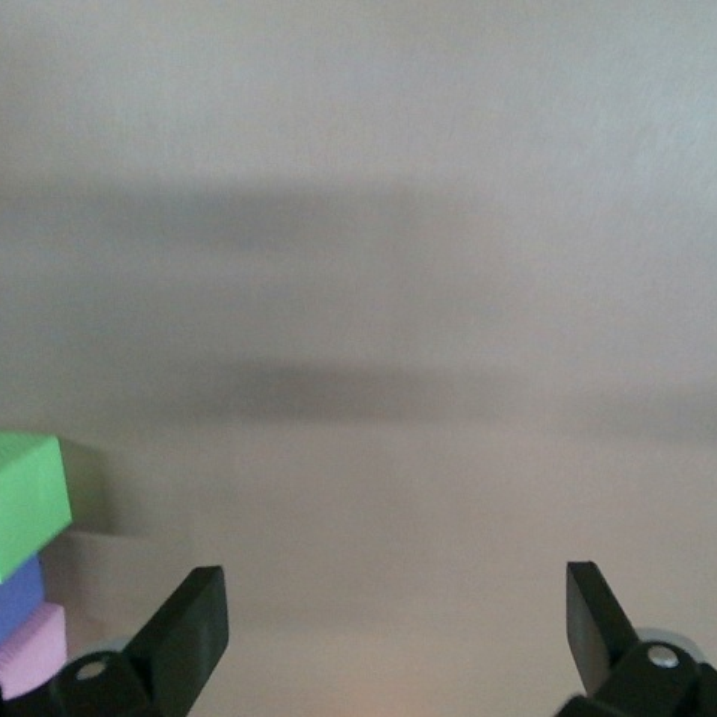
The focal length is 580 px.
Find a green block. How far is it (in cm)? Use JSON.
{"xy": [12, 507], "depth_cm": 32.3}
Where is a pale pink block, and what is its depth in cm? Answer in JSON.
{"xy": [30, 657], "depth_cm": 37.8}
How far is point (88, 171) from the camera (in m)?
0.298
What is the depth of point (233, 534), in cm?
36.6
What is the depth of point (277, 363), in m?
0.326
